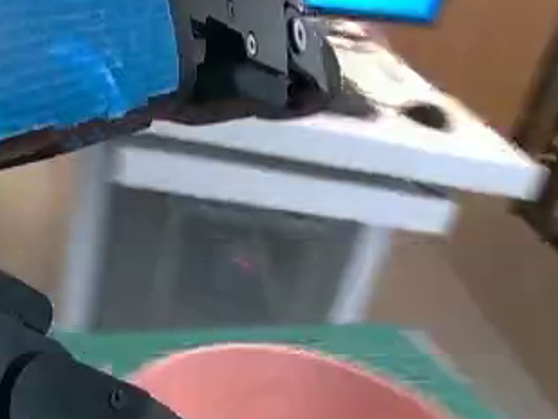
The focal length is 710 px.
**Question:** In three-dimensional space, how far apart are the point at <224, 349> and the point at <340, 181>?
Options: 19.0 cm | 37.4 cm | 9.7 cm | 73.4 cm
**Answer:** 73.4 cm

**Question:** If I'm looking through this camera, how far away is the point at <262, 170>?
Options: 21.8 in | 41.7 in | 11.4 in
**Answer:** 41.7 in

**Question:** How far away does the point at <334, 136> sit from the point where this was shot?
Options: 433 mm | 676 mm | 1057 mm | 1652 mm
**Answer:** 1057 mm

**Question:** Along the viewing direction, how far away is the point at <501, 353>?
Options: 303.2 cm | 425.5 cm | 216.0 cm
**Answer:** 216.0 cm

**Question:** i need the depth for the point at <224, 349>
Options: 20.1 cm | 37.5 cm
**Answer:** 37.5 cm

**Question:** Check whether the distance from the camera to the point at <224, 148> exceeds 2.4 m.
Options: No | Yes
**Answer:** No

